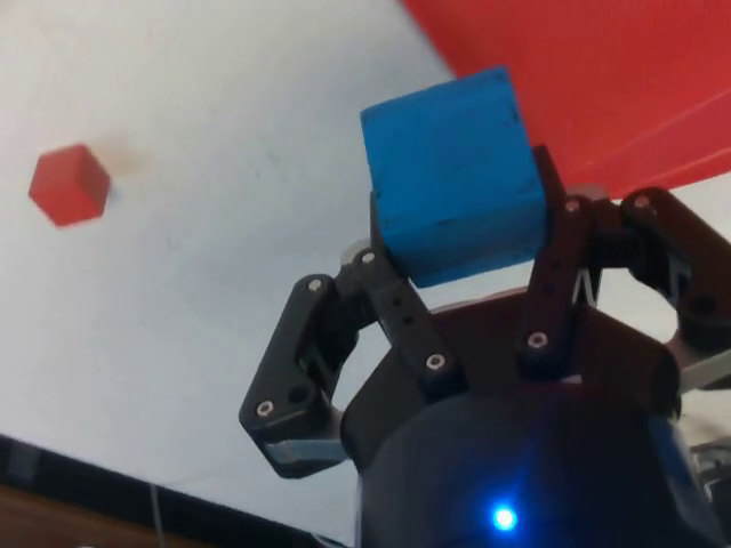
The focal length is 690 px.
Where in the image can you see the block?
(454, 174)

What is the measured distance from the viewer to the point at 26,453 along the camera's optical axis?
0.86 meters

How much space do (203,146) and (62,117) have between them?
0.07 metres

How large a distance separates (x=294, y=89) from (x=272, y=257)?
0.445 feet

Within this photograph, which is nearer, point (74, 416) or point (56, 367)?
point (56, 367)

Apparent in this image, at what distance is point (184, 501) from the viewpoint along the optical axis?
979mm

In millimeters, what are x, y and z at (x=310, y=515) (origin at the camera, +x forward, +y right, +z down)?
(847, -70, 278)

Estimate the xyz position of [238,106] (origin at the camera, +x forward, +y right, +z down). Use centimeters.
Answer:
(37.1, -6.9, -9.6)

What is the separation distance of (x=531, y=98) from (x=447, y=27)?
0.07 metres

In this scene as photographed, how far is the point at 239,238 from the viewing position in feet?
1.48

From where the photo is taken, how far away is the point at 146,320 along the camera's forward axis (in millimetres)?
511

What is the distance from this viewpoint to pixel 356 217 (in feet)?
1.46

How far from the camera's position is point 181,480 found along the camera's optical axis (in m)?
0.73

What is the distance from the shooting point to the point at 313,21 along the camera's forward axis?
0.34 meters

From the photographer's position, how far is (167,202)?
42.1cm

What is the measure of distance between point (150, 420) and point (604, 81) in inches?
18.55

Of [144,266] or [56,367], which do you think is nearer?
[144,266]

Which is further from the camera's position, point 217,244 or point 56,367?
point 56,367

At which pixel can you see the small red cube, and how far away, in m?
(69, 184), 0.365 m
